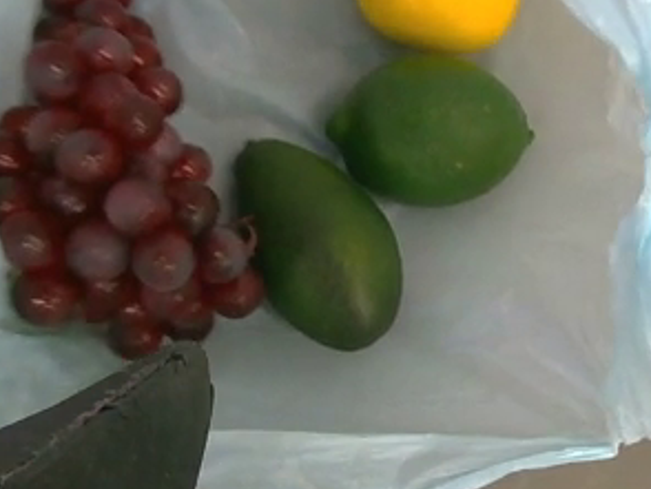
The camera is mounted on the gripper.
(1) Check whether the spot at pixel <550, 417> lies at a greater depth than the fruits at <430, 129>. Format: JSON
Solution: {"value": false}
(2) Check whether the spot at pixel <479, 40> lies at a greater depth than the spot at pixel <235, 273>. Format: JSON
Solution: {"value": true}
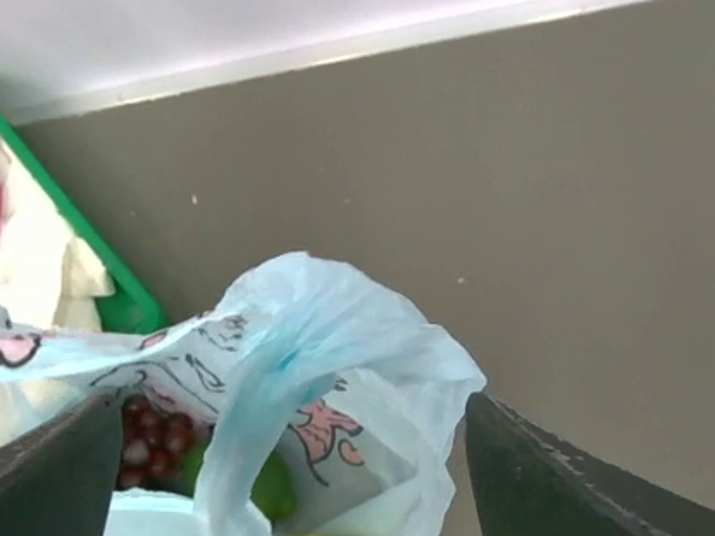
(3) Check whether the spot at pixel <81, 231> lies at a greater depth than the green fruit at <271, 486>. Format: JSON
Solution: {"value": true}
(4) Check whether the spot at pixel <627, 369> lies at a greater depth than the spot at pixel <540, 99>. Format: JSON
Solution: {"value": false}
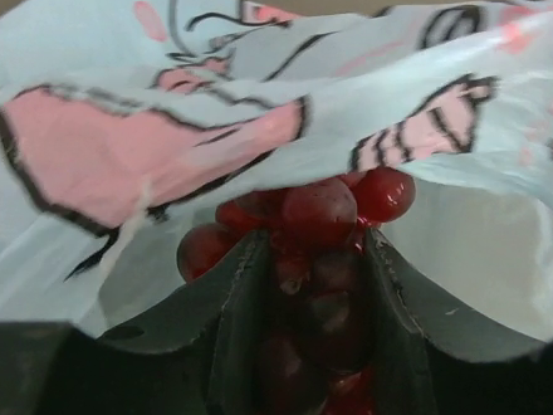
(5) Check whether the spot at pixel <390, 307> lies at a greater depth than the light-blue plastic bag at <155, 127>. Format: JSON
Solution: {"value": false}
(6) Check whether the spot at pixel <543, 387> lies at a greater depth than the spot at pixel <334, 343>. Format: JSON
Solution: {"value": false}
